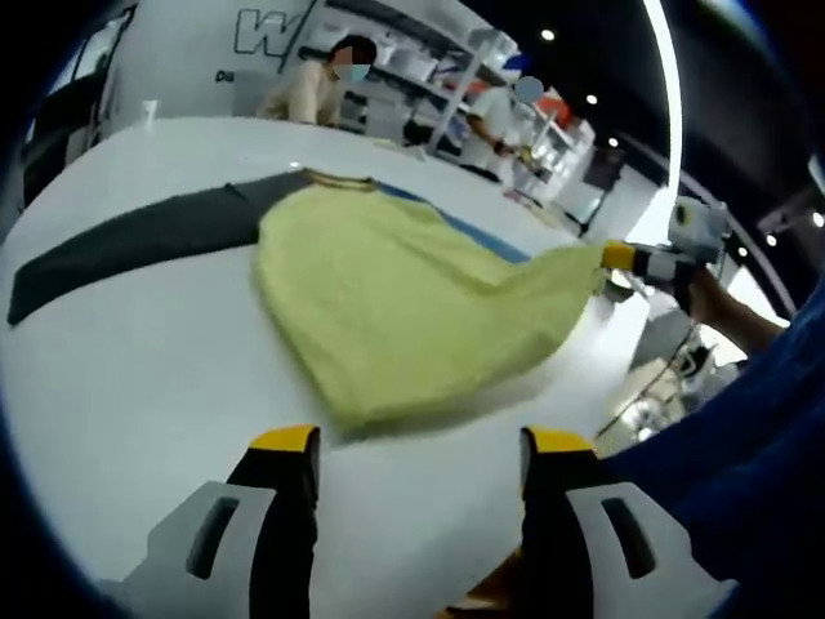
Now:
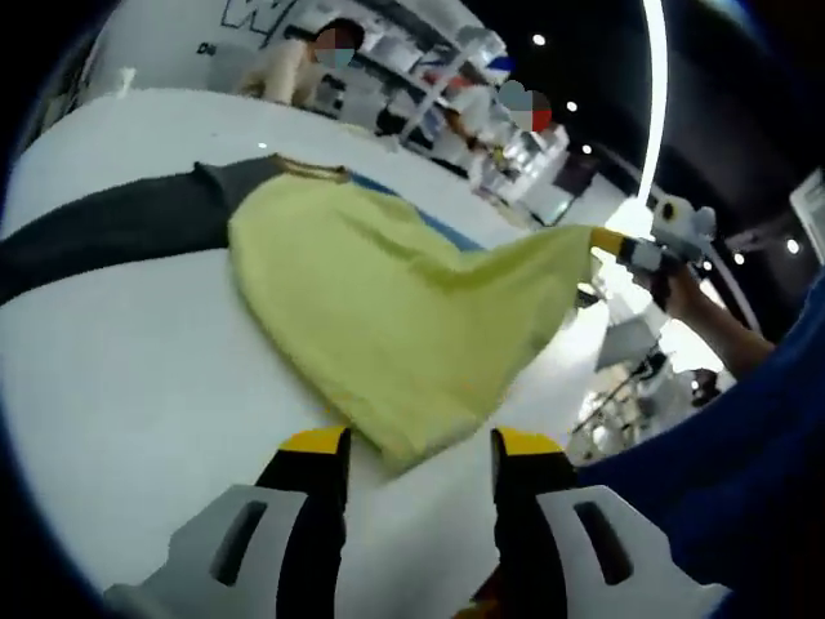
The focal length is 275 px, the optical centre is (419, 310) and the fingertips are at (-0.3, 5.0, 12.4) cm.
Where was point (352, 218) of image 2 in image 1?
[377, 223]
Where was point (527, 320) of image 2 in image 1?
[542, 325]
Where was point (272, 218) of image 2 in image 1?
[298, 226]
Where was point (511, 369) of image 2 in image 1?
[525, 367]
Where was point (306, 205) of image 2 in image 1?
[332, 213]
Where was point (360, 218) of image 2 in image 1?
[385, 223]
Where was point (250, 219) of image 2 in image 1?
[277, 227]
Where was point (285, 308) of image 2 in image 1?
[304, 310]
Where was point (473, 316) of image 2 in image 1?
[492, 317]
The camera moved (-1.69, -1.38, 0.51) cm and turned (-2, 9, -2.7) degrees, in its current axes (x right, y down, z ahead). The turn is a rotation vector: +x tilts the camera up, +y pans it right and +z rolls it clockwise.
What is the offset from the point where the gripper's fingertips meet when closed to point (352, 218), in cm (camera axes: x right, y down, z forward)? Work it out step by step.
Same point in image 1: (377, 223)
Lens distortion: too large to triangulate
Estimated depth ≈ 30.9 cm
Right of the camera ≈ -7.9 cm
Down from the camera ≈ -11.0 cm
From the fingertips = (right, down, depth) − fingertips = (-7.9, -11.0, 30.9) − (-0.3, 5.0, 12.4) = (-7.6, -16.0, 18.5) cm
Between the fingers? no
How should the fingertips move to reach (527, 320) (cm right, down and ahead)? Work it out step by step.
Same point in image 1: (542, 325)
Lens distortion: too large to triangulate
Estimated depth ≈ 22.5 cm
Right of the camera ≈ 9.4 cm
Down from the camera ≈ 0.8 cm
From the fingertips = (right, down, depth) − fingertips = (9.4, 0.8, 22.5) − (-0.3, 5.0, 12.4) = (9.7, -4.2, 10.1) cm
Between the fingers? no
